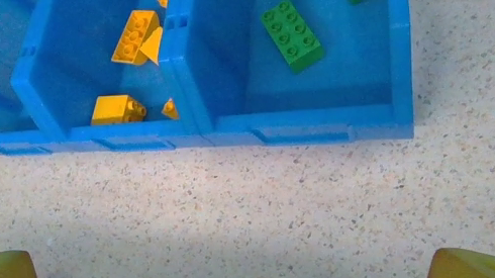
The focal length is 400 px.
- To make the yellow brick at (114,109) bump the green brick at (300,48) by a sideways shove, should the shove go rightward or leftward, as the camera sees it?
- Rightward
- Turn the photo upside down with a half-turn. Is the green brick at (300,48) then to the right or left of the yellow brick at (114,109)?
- Left
